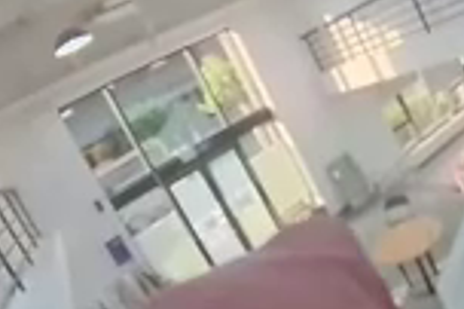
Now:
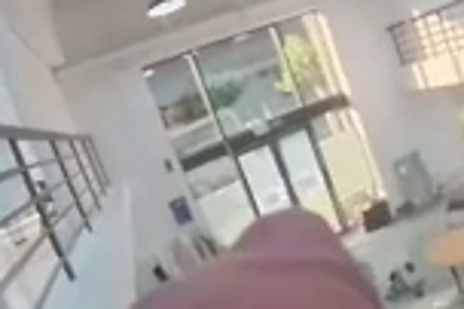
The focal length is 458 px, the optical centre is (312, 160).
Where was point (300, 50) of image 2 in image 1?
[219, 69]
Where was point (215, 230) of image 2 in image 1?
[157, 265]
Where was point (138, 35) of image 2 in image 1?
[50, 76]
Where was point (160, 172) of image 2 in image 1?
[91, 214]
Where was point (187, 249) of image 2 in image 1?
[132, 288]
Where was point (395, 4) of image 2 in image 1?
[306, 12]
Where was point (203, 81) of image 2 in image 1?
[123, 114]
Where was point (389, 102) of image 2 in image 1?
[313, 109]
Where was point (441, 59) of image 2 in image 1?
[358, 61]
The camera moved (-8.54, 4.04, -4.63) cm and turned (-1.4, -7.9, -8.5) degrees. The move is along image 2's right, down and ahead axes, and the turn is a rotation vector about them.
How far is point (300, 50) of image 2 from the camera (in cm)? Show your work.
In image 1: (219, 69)
Lens distortion: small
Without the rotation = (219, 69) rotated by (1.4, 7.9, 8.5) degrees = (298, 51)
Shift in x = 298 - 300 = -2 px, too small to triangulate
Estimated depth ≈ 723.0 cm
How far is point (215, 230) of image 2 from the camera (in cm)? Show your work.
In image 1: (157, 265)
Lens distortion: too large to triangulate
Estimated depth ≈ 720.6 cm
